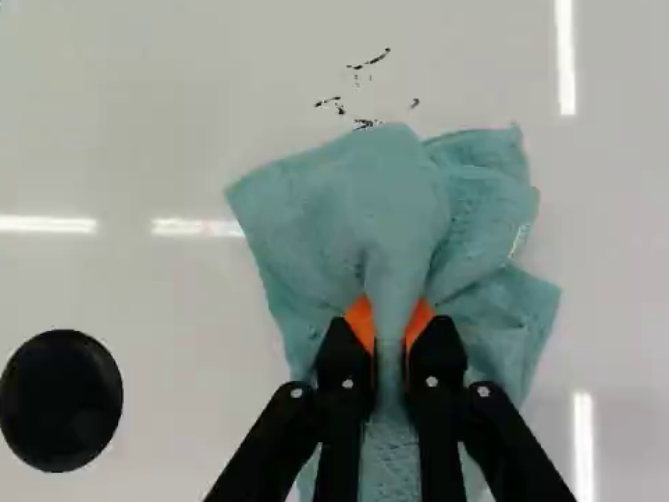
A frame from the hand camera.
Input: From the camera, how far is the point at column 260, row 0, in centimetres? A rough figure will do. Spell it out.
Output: twenty-six centimetres
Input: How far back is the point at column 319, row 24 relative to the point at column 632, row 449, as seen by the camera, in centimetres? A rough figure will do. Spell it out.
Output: seven centimetres
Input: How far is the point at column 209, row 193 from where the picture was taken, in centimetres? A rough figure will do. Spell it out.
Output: twenty-four centimetres
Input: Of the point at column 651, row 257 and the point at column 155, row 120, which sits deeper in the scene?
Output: the point at column 155, row 120
